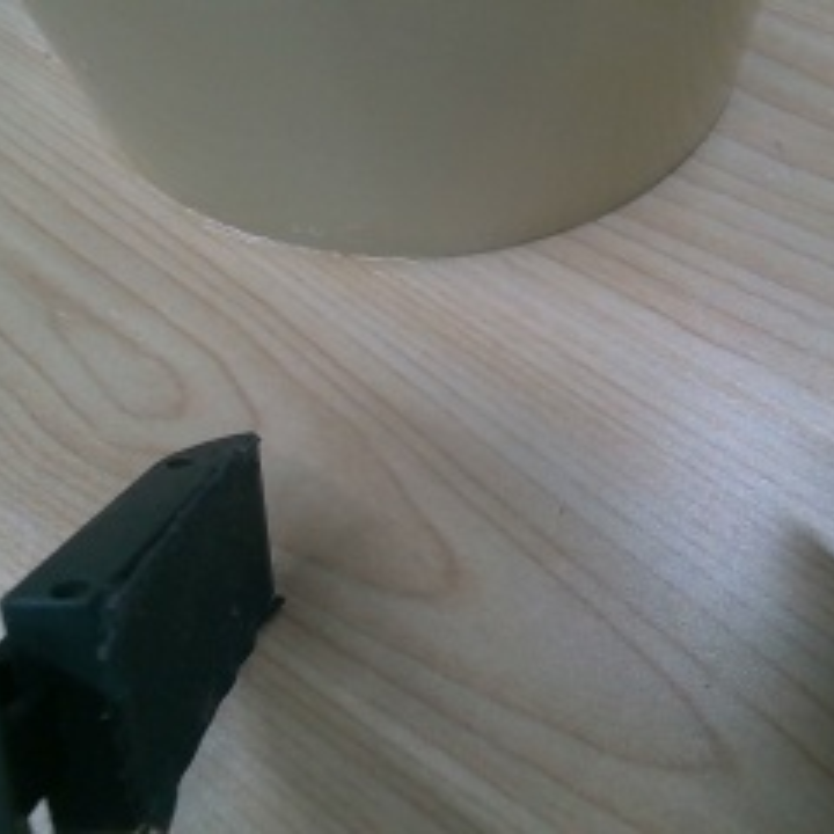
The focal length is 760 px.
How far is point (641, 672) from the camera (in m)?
0.096
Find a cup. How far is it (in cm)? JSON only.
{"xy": [359, 126], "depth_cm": 10.5}
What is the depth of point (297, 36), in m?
0.092
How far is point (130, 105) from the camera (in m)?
0.115
